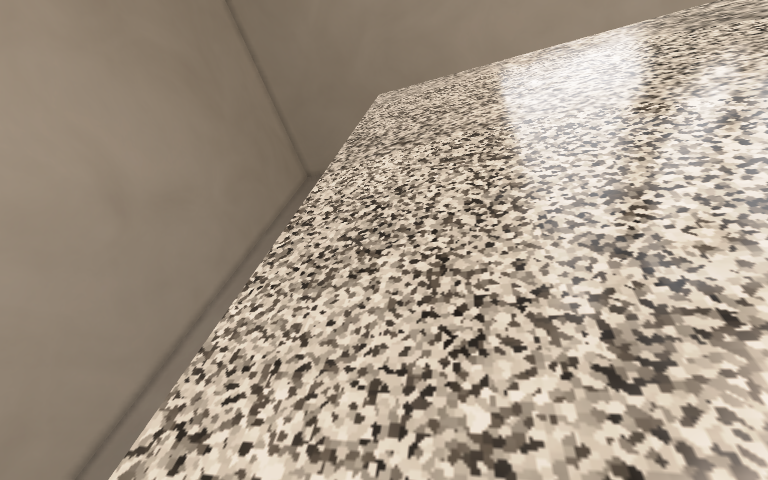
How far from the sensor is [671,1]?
5.331ft

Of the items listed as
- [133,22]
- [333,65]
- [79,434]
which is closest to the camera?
[79,434]

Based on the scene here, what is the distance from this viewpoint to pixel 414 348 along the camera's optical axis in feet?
0.518

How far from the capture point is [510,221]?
0.699ft

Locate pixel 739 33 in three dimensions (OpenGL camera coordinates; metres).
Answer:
(0.376, 0.218, -0.353)

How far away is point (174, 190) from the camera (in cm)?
149.6

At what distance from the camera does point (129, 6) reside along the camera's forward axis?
140.3 cm

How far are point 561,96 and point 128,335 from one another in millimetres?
1527

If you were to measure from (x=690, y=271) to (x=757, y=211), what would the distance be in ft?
0.185

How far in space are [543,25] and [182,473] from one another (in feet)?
7.371

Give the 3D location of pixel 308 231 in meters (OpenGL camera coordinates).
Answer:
(-0.064, 0.007, -0.282)

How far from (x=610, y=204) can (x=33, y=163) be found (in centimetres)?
150.4

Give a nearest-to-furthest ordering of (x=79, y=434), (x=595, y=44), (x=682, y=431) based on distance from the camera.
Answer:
1. (x=682, y=431)
2. (x=595, y=44)
3. (x=79, y=434)

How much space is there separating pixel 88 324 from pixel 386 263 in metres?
1.376

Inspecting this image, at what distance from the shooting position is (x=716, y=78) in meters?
0.287

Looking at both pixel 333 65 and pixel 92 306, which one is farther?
pixel 333 65

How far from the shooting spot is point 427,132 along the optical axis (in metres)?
0.391

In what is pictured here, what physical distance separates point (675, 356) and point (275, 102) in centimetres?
253.1

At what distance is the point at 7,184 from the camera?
38.55 inches

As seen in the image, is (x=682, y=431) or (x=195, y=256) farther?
(x=195, y=256)

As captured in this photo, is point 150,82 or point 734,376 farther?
point 150,82

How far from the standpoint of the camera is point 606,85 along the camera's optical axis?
346 millimetres

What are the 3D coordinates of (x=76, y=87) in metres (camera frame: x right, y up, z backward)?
(-1.085, 0.538, -1.179)
